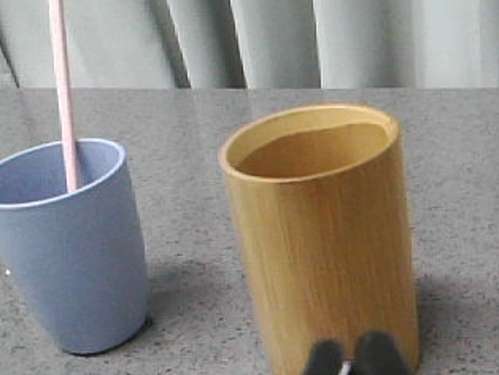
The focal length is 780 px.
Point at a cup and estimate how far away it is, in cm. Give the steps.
Location: (72, 247)
Endpoints: (42, 144), (84, 353)
Size in pixels = sqrt((84 - 42)**2 + (353 - 144)**2) = 213 px
Real size ~ 11.9 cm
Depth = focal length * real size / size in pixels = 780 * 11.9 / 213 = 43.6 cm
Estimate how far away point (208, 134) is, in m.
0.702
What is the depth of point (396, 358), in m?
0.104
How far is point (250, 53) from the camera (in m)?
0.792
